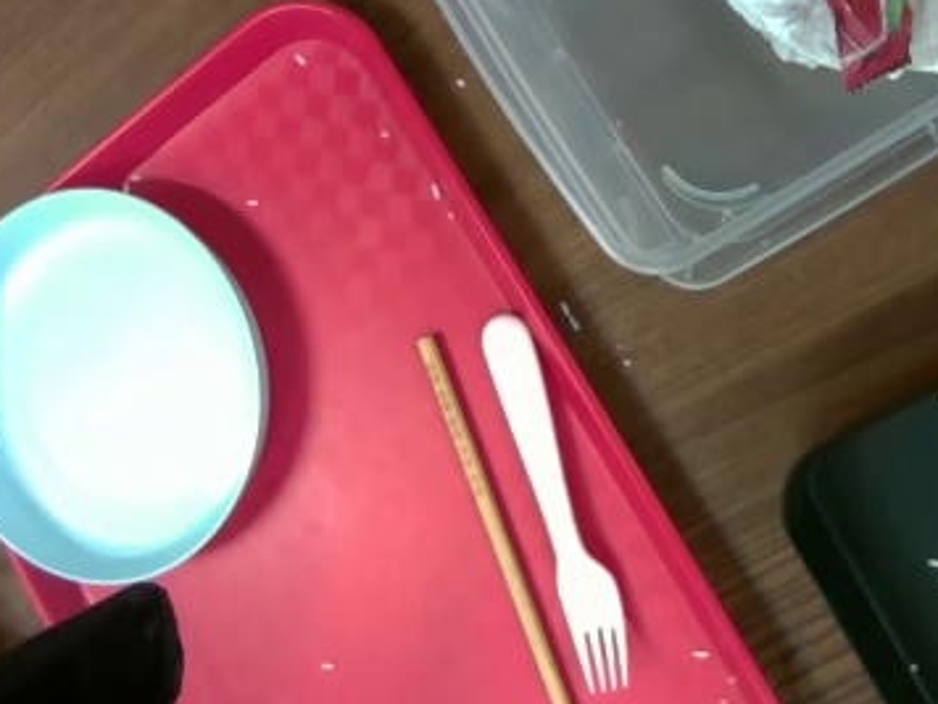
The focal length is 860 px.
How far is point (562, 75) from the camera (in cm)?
35.3
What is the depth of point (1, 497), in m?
0.421
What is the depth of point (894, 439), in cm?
33.3
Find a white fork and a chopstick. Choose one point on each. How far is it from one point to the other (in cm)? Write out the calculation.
White fork: pixel (591, 605), depth ≈ 35.7 cm
Chopstick: pixel (428, 344), depth ≈ 37.3 cm
Gap in the image plane ≈ 13.0 cm
Depth gap = 37.3 − 35.7 = 1.6 cm
Total distance = √(gap in the image plane² + depth gap²) = √(13.0² + 1.6²) = 13.1 cm
